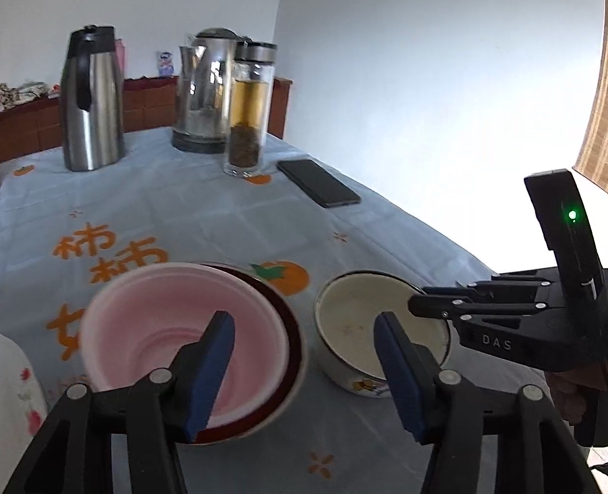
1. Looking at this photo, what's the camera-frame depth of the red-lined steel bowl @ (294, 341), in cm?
around 16.6 cm
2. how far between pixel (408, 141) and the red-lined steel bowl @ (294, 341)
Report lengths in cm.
around 167.3 cm
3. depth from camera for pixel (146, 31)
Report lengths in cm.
around 164.9 cm
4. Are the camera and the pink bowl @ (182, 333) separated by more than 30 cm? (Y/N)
N
